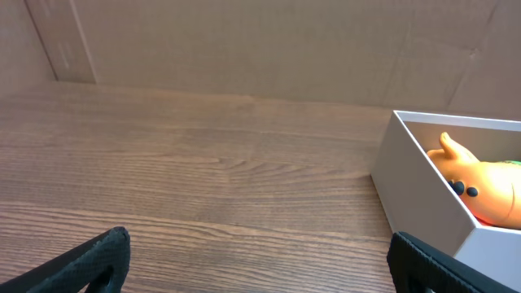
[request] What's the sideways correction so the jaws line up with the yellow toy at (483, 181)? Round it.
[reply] right: 20 cm
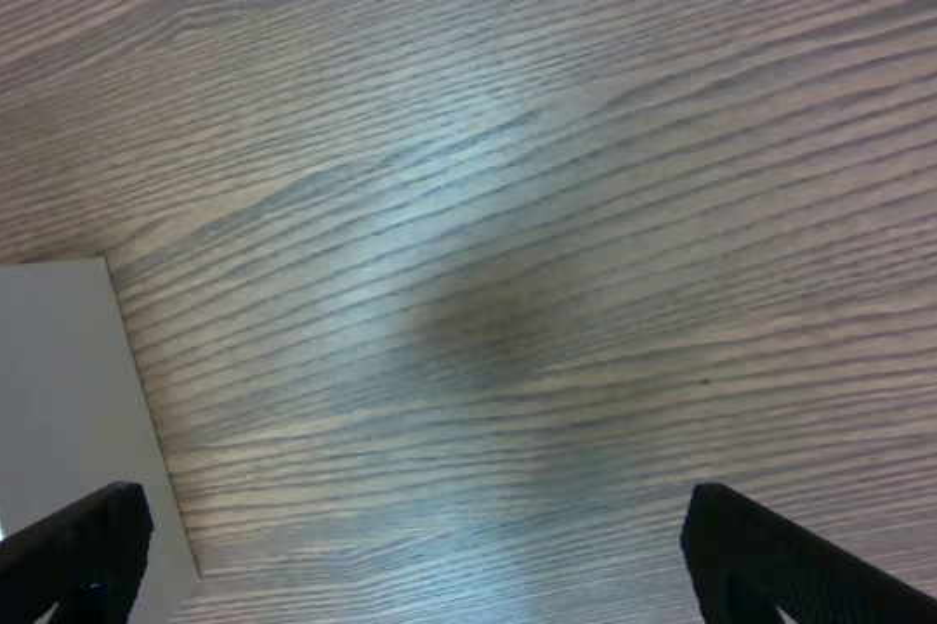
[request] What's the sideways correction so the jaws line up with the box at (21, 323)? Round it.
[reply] left: 16 cm
